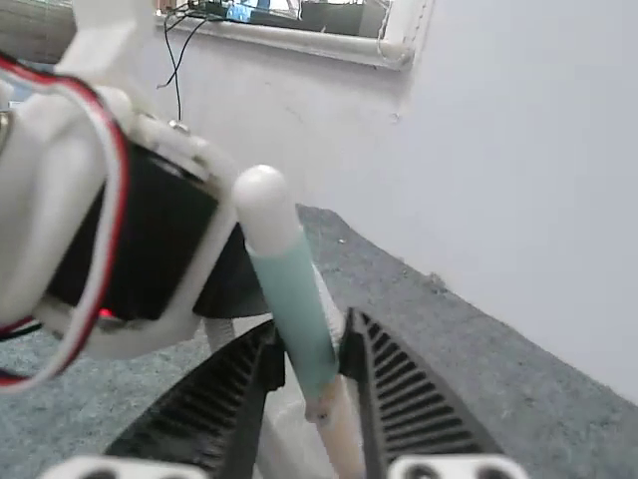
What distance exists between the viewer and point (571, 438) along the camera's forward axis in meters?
0.323

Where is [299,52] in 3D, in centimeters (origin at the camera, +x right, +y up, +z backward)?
(-5.3, 33.6, -80.6)

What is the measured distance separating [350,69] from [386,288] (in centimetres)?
39.6

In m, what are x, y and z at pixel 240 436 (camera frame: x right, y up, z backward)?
(-0.017, -0.038, -0.087)

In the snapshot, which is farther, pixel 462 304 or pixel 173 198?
pixel 462 304

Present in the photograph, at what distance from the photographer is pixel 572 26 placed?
0.444m

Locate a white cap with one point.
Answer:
(265, 208)

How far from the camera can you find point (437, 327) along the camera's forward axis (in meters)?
0.421

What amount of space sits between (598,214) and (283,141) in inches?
22.85

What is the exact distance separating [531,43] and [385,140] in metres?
0.230

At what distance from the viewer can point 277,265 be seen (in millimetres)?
109

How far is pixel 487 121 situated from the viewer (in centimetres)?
52.3

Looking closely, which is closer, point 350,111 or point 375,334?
point 375,334

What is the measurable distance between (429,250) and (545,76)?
244 millimetres

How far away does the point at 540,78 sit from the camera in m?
0.472

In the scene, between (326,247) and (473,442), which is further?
(326,247)

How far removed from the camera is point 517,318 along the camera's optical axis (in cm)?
50.6

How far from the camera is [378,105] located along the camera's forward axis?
26.01 inches
